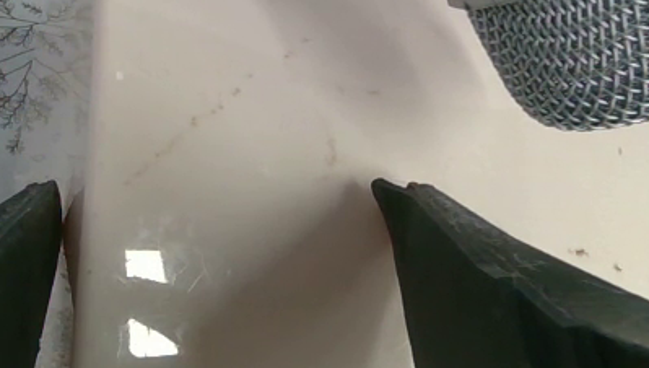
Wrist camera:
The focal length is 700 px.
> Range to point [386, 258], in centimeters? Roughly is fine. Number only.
15
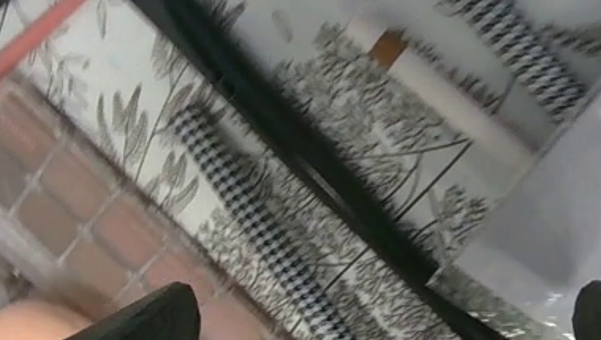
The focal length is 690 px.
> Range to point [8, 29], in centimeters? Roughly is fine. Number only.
21
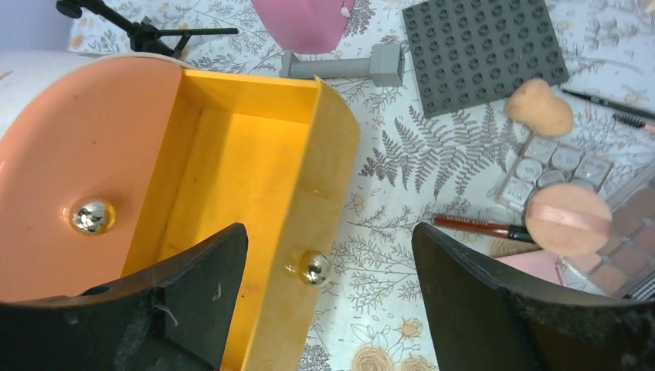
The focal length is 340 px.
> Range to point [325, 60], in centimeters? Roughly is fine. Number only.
37
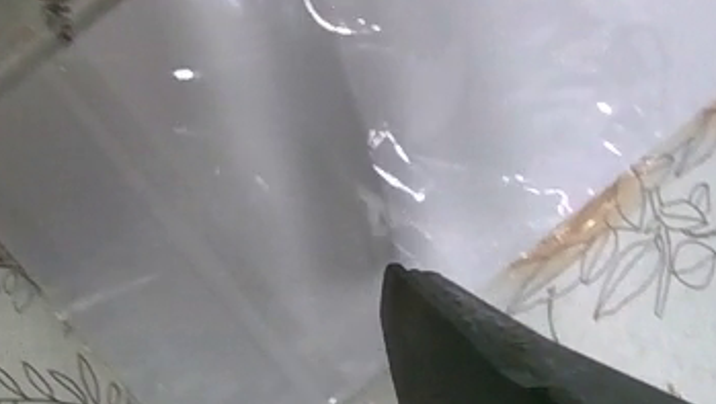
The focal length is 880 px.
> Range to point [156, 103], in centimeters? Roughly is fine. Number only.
15
